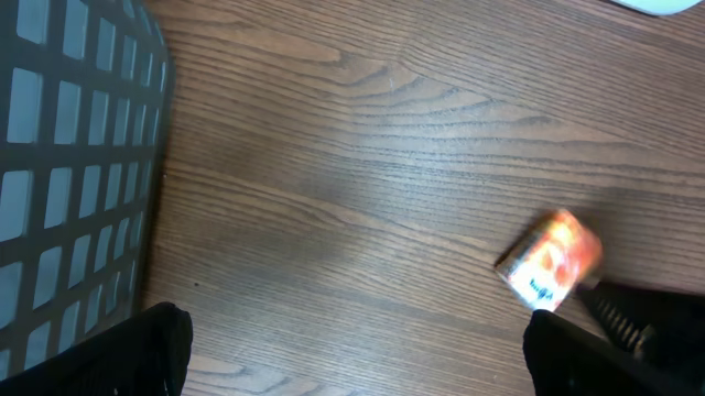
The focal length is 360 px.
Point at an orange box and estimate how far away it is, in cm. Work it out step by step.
Position in the image: (549, 262)
Endpoints: (518, 294), (583, 226)
Size in the image = √((583 − 518)² + (294 − 226)²) = 94 px
Real size ≈ 8.1 cm
Distance = focal length × real size ÷ size in the image = 360 × 8.1 ÷ 94 = 31.0 cm
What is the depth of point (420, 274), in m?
0.316
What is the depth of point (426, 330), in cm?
32.2
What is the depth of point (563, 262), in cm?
29.7
